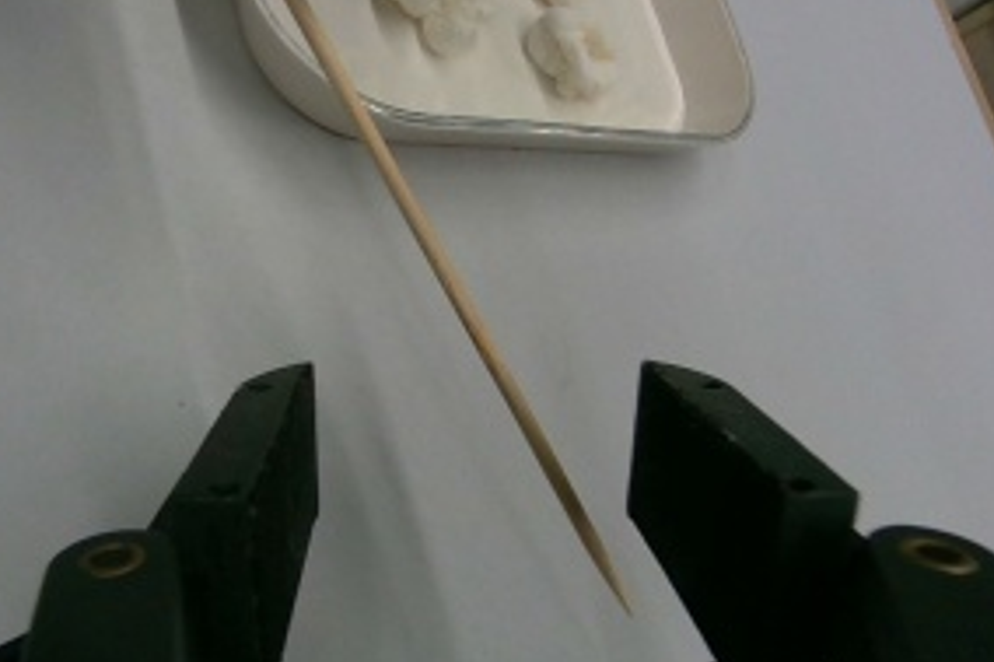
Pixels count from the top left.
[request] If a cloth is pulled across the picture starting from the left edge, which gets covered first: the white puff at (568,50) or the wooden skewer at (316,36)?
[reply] the wooden skewer
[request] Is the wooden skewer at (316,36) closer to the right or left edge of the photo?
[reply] left
